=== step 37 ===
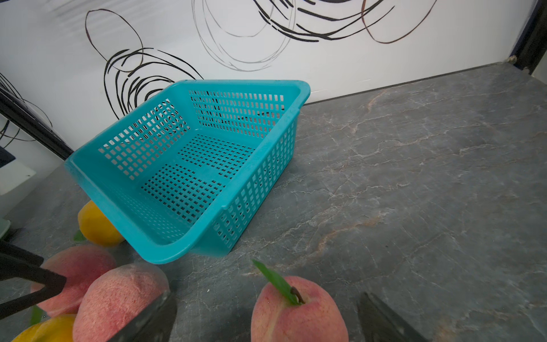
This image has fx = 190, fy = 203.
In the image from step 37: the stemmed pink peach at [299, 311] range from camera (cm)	13
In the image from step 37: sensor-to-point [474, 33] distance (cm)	35
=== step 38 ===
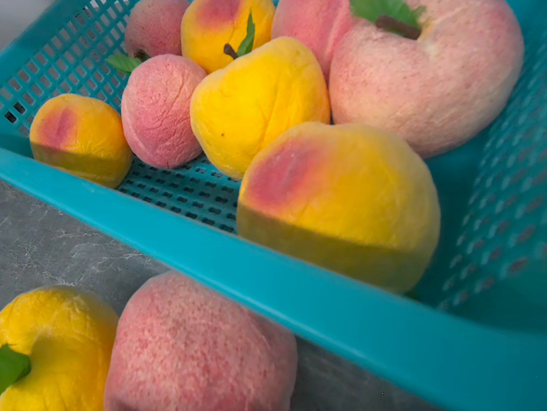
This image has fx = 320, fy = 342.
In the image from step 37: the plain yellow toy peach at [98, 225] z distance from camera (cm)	28
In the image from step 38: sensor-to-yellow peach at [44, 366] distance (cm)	11
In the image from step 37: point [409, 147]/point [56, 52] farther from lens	point [56, 52]
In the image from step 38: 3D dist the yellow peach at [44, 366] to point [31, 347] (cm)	1
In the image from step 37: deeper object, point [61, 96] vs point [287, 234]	point [61, 96]
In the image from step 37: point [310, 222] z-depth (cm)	25
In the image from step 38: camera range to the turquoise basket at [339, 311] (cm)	7
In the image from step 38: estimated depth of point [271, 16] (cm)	24
